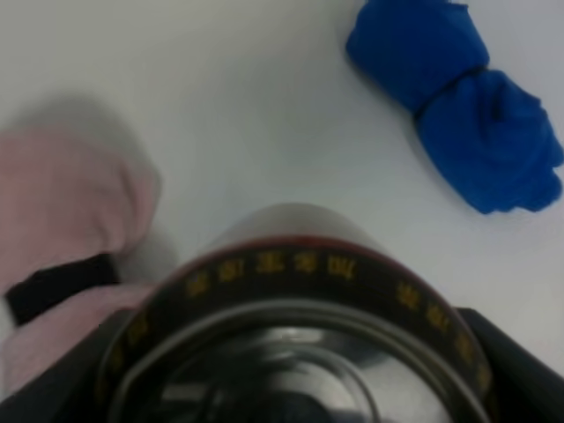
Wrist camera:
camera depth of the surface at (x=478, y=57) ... 33.0 cm
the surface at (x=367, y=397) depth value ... 7.2 cm
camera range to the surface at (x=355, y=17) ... 36.3 cm
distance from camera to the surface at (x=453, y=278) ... 33.7 cm
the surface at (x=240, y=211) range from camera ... 33.5 cm
